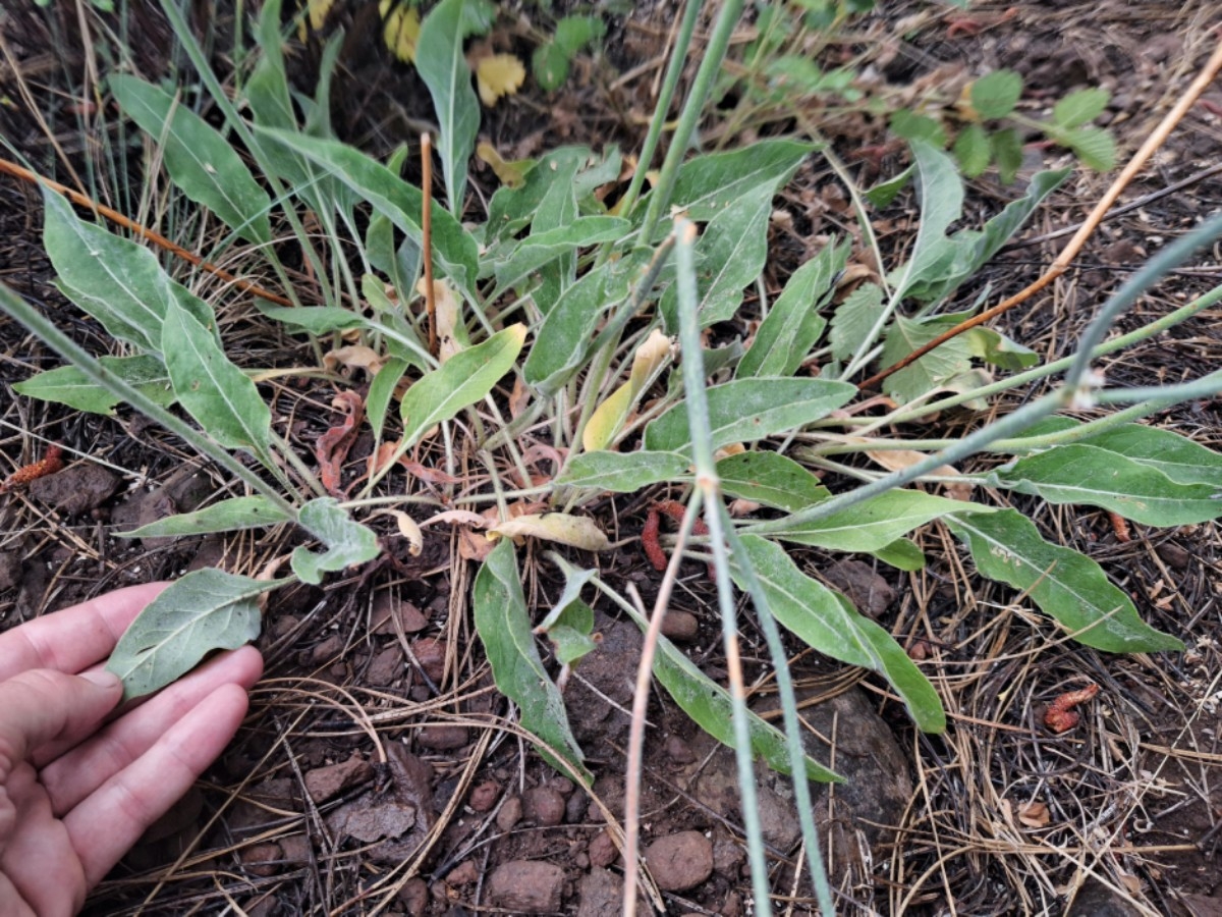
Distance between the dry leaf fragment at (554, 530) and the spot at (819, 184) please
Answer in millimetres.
About 239 mm.
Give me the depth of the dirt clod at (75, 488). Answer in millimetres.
About 375 mm.
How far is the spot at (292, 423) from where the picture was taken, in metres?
About 0.399 m.
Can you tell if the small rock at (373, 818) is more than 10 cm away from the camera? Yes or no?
Yes.
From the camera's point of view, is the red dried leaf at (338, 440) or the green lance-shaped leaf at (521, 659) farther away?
The red dried leaf.
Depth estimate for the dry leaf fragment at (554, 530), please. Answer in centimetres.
About 33.9 cm.
